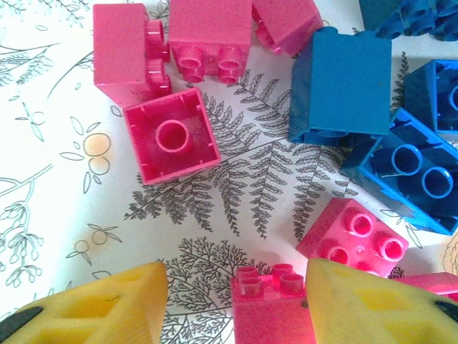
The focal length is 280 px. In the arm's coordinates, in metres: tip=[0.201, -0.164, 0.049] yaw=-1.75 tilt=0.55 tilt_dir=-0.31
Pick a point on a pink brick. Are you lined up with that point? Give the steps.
Pink brick: pixel (272, 307)
Spot straight below the gripper: (230, 253)
Gap right in the image ≈ 0.012 m
Gap up in the image ≈ -0.012 m
Image right, in the arm's axes = (cos(yaw), sin(yaw)) = (cos(-1.75), sin(-1.75)) = (-0.178, -0.984)
Image up, in the arm's axes = (-sin(yaw), cos(yaw)) = (0.984, -0.178)
Move = gap right × image right + gap up × image up = 0.012 × (-0.178, -0.984) + (-0.012) × (0.984, -0.178) = (-0.014, -0.010) m
New position = tip + move = (0.201, -0.164) + (-0.014, -0.010) = (0.187, -0.174) m
Distance to move = √((-0.014)² + (-0.010)²) = 0.017 m
Lined up (within 0.02 m)? 0.017 < 0.02, so yes
